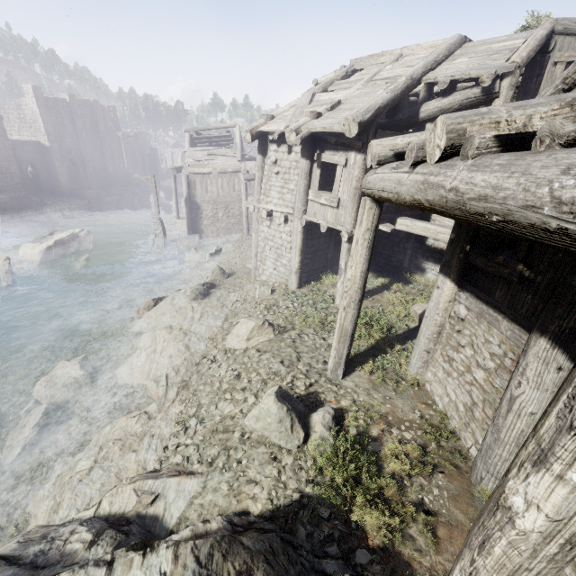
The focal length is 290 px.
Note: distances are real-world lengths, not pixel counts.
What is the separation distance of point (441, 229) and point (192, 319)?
30.4ft

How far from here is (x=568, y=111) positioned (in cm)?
179

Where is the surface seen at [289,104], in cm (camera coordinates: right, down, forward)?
(5, -734, 1154)

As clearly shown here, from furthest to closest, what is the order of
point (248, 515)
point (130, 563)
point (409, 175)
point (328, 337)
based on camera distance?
point (328, 337) > point (248, 515) > point (409, 175) > point (130, 563)

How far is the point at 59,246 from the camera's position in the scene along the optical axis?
20453 millimetres

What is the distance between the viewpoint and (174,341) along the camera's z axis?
941cm

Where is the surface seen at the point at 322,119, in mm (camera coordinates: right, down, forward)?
(1096, -5338, 9109)

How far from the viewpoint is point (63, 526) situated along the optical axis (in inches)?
171

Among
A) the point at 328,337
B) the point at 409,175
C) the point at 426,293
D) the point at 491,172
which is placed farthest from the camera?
the point at 426,293

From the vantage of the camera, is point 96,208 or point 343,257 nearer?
point 343,257

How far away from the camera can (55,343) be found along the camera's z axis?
11.5 meters

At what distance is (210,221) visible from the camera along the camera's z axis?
26609mm

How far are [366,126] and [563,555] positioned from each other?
888 centimetres

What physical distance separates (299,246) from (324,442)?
7.65m

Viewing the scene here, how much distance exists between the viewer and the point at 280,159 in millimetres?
11094

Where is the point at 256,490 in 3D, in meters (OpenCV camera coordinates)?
(-0.51, 3.21, 4.56)

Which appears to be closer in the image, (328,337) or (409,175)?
(409,175)

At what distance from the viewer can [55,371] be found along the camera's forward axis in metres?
9.15

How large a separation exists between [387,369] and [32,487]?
8.27 metres

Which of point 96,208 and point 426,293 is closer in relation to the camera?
point 426,293

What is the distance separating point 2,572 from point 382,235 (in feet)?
47.2

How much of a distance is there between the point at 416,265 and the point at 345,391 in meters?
8.49

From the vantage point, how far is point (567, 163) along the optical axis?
1651 mm
